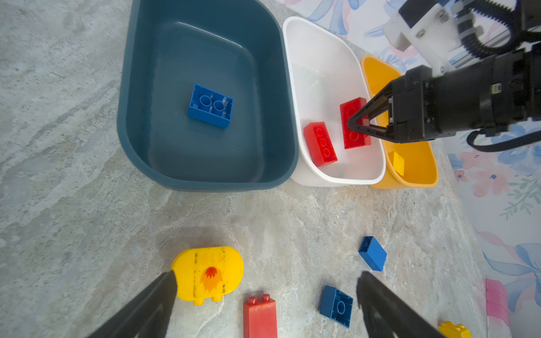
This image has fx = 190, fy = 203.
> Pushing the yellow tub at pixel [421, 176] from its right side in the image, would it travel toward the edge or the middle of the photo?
the middle
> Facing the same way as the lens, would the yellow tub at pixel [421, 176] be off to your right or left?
right
